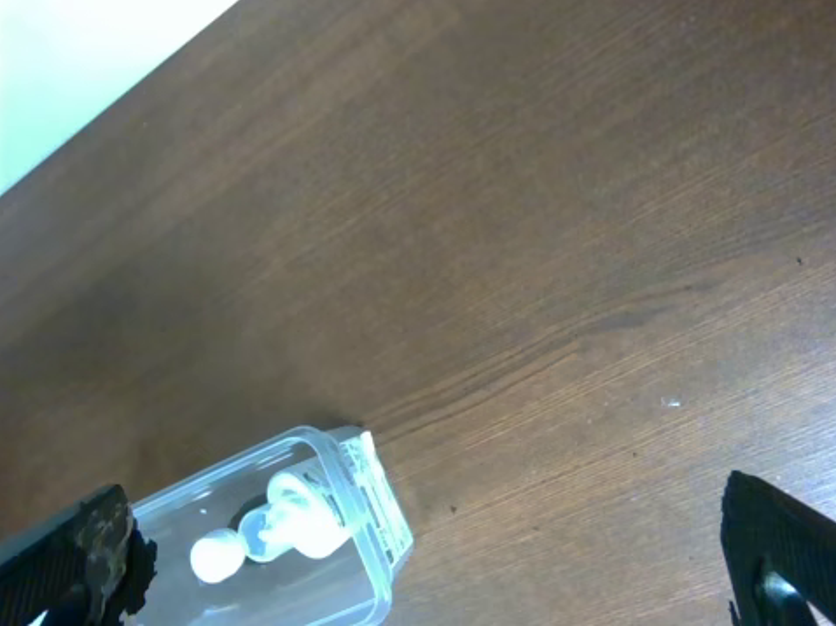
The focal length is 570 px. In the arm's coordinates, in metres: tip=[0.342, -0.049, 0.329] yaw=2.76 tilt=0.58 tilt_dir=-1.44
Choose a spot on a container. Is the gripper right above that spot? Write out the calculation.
Container: at (301, 483)
Going straight down, the gripper lands at: (546, 386)
Error right in the picture ≈ -0.148 m
Error up in the picture ≈ -0.061 m
Picture right, in the arm's axes = (cos(yaw), sin(yaw)) = (cos(2.76), sin(2.76)) = (-0.928, 0.372)
Picture up, in the arm's axes = (-sin(yaw), cos(yaw)) = (-0.372, -0.928)
Move = error right · picture right + error up · picture up = -0.148 · (-0.928, 0.372) + (-0.061) · (-0.372, -0.928) = (0.160, 0.002) m
New position = tip + move = (0.342, -0.049) + (0.160, 0.002) = (0.502, -0.047) m
Length of the move = √(0.160² + 0.002²) = 0.160 m
Lined up (within 0.02 m)? 0.160 ≥ 0.02, so no
